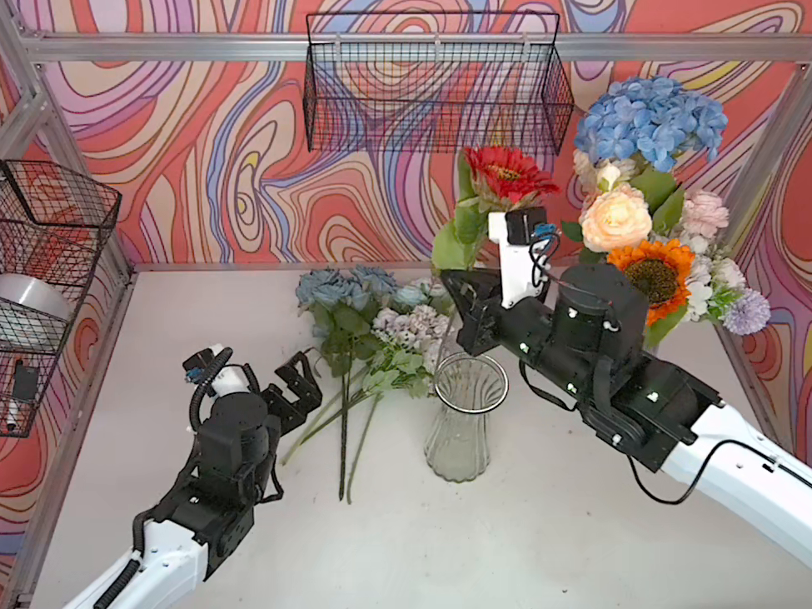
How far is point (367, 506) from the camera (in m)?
0.92
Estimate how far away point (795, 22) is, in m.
0.93
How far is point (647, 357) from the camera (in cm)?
54.7
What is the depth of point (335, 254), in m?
1.27
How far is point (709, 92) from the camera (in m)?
1.01
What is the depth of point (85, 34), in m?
0.92
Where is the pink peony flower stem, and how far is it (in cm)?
(705, 214), 85.8 cm
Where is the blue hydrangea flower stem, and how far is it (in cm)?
(654, 118), 75.4 cm
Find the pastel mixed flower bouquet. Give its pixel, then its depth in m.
(718, 292), 0.791 m
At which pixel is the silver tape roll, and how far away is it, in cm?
(26, 311), 70.9 cm
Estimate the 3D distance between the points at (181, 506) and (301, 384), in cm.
19.4
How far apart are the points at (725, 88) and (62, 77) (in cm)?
107.7
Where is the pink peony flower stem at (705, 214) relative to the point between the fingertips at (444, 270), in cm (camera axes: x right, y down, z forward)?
38.5, -9.5, 18.7
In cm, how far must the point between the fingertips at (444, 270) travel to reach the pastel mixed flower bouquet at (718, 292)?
38.5
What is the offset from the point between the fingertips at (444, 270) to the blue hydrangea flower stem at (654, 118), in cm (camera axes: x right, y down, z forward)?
26.7, -19.5, 8.3
